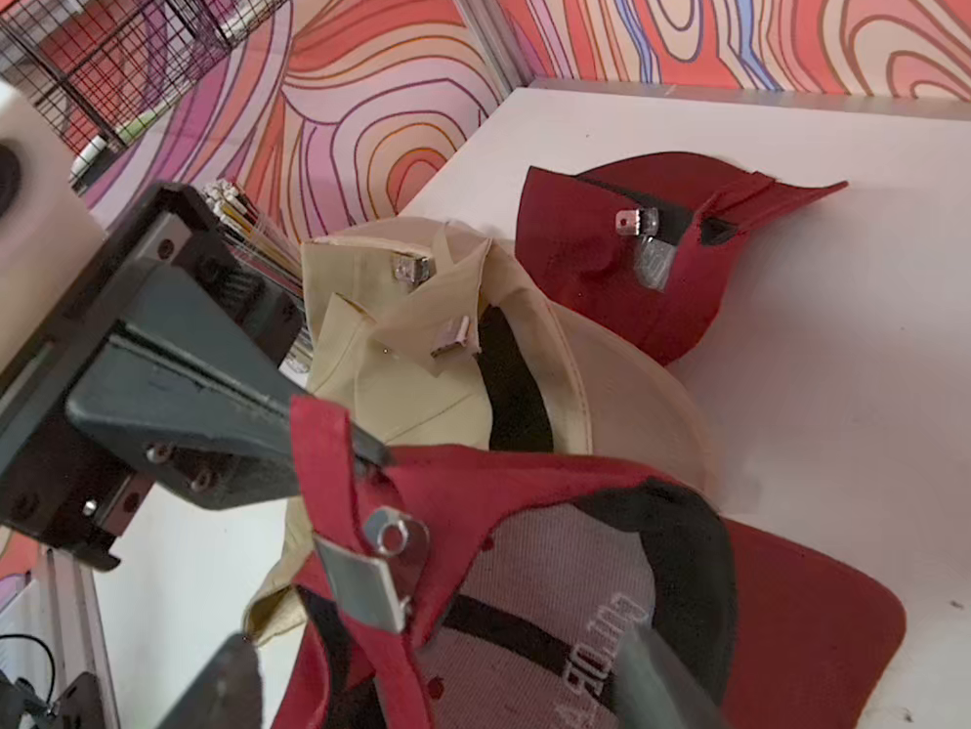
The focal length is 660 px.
(1) After going 20 cm forward, am I still short of the dark red cotton baseball cap?
a) Yes
b) No
Solution: a
(2) Does the end effector need a leftward or rightward shift to align with the dark red cotton baseball cap?
a) left
b) right
Solution: b
